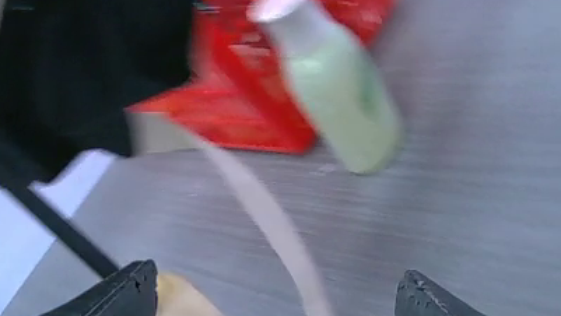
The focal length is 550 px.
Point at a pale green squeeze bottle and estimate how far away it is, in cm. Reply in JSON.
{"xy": [337, 88], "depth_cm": 45.7}
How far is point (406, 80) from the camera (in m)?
0.575
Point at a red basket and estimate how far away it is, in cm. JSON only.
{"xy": [253, 102], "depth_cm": 52.2}
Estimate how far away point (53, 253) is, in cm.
79.5
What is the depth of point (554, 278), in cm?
37.1
